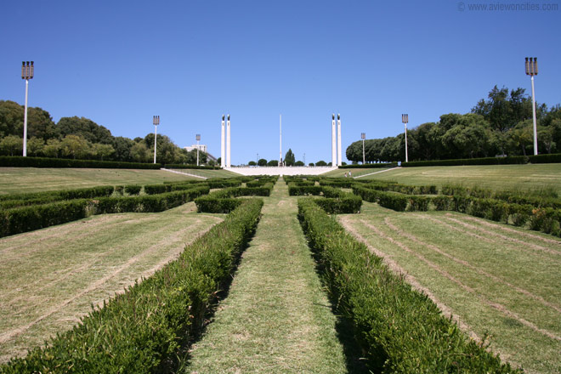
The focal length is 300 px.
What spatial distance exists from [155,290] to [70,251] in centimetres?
565

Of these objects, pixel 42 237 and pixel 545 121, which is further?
pixel 545 121

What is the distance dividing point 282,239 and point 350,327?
16.2 feet

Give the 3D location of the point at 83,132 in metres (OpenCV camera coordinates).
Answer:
(-42.01, -11.70, 64.50)

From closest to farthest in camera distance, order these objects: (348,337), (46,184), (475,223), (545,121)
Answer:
(348,337) → (475,223) → (46,184) → (545,121)

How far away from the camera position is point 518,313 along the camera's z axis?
4.56m

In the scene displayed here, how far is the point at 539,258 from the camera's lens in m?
7.01

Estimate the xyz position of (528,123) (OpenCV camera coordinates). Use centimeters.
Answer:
(4406, -1126, 5372)

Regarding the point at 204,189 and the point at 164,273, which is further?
the point at 204,189

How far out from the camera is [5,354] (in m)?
3.53

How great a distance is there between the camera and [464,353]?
7.84 ft

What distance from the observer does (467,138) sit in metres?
49.5

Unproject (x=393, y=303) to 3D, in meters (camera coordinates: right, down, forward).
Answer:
(1.19, 1.23, 3.18)

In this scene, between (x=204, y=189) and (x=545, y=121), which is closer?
(x=204, y=189)

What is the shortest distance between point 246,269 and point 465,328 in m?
3.95

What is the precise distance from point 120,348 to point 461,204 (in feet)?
47.3

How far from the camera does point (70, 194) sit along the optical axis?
16.2 m

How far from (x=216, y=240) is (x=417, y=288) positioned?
12.5ft

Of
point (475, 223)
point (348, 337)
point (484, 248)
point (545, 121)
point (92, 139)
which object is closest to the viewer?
point (348, 337)

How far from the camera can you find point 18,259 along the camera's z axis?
6988mm

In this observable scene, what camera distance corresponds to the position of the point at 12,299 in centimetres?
503

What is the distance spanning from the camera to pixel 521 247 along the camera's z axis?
7875 mm

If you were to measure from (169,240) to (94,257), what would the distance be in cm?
210
